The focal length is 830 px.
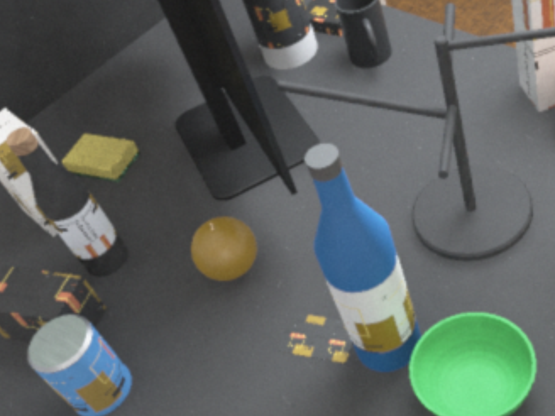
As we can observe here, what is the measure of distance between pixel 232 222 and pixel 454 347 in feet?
1.042

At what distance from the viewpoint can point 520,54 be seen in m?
1.094

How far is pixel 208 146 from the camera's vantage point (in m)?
1.237

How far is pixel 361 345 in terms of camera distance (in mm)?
878

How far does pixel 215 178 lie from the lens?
1.185m

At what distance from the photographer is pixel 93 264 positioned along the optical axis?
3.658ft

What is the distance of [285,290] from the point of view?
1.025 meters

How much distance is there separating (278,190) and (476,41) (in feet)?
1.347

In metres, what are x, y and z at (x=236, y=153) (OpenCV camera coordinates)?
(-0.058, -0.079, 1.209)

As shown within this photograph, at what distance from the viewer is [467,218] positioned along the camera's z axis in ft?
3.265

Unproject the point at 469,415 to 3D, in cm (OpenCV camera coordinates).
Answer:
(19.7, 21.3, 83.3)

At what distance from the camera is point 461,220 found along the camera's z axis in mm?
997

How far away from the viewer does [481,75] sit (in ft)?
3.885

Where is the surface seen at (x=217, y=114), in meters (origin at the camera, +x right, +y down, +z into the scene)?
(-0.081, -0.130, 1.166)
